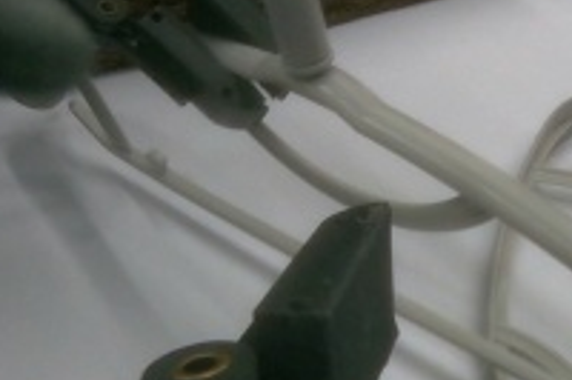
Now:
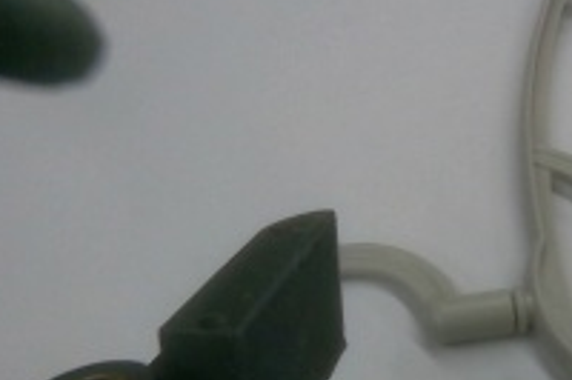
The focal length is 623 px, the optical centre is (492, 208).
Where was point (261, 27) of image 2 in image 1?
[263, 185]
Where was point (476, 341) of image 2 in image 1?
out of view
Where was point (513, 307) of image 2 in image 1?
out of view
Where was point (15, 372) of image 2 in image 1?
out of view
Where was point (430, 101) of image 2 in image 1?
[408, 271]
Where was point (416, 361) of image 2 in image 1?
out of view
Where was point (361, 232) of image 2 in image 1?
out of view
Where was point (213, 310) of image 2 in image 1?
on the gripper
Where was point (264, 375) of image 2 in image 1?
on the gripper
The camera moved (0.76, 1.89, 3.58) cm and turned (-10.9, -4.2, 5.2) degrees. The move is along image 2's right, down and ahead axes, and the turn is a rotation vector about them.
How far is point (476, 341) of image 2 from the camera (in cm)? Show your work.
Match in image 1: out of view, so can't triangulate
Depth by eye ≈ 17.5 cm
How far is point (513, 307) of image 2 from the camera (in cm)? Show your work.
Match in image 1: out of view, so can't triangulate
Depth by eye ≈ 17.1 cm
